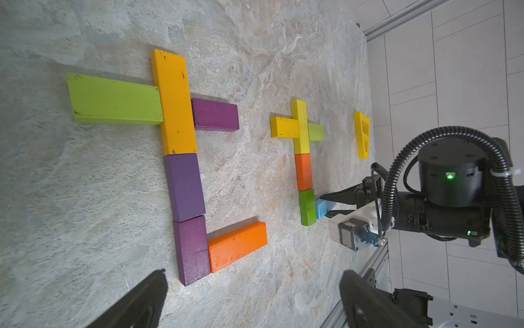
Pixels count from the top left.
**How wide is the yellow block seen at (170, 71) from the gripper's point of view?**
2.7 centimetres

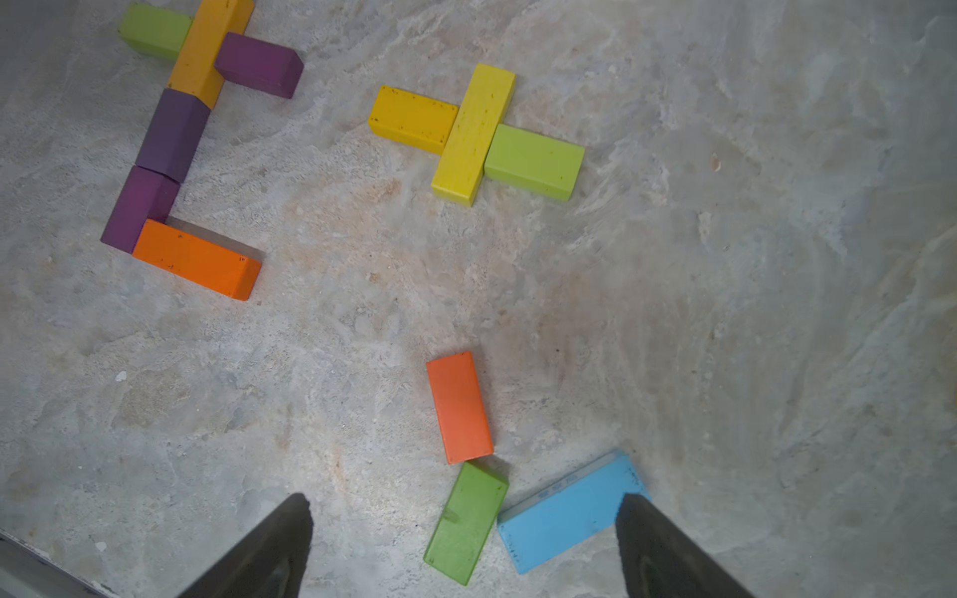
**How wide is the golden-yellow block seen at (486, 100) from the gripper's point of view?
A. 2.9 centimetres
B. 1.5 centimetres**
A

